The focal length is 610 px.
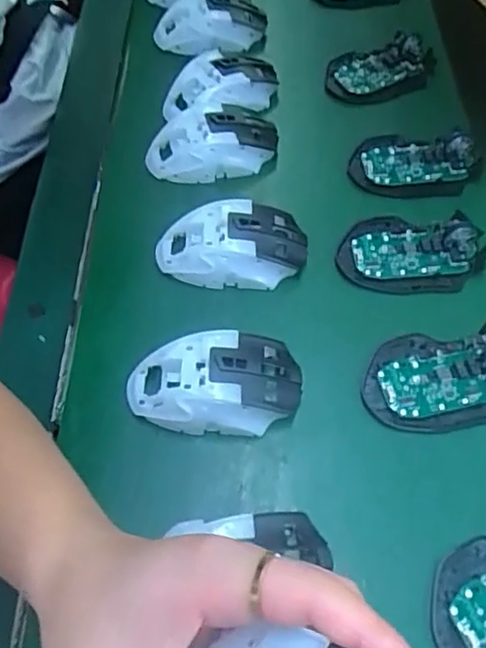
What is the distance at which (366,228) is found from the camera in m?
0.50

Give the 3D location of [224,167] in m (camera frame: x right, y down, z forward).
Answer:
(-0.016, -0.136, 0.526)

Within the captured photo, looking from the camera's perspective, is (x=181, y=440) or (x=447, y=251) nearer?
(x=181, y=440)

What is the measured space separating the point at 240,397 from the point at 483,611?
190mm

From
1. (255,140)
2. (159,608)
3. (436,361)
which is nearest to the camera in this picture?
(159,608)

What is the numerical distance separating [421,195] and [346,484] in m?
0.27

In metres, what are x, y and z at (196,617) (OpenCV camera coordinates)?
(-0.016, 0.105, 0.220)

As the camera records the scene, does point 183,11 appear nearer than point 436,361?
No

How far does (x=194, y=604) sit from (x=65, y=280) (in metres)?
0.32

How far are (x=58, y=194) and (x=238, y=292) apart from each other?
0.18 meters

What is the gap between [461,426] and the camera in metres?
0.42

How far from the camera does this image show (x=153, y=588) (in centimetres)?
22.7

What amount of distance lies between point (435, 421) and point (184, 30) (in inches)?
18.39

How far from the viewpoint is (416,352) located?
1.442 feet

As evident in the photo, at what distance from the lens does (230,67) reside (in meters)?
0.56

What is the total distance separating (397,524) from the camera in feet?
1.25

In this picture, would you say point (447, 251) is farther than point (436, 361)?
Yes

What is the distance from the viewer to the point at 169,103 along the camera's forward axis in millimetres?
585

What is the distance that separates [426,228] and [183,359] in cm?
22.8

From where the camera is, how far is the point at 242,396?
399mm

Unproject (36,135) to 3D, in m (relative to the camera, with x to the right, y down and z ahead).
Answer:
(-0.226, -0.206, 0.668)

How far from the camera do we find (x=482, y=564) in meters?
0.37

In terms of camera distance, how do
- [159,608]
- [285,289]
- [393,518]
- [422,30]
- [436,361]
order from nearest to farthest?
[159,608]
[393,518]
[436,361]
[285,289]
[422,30]
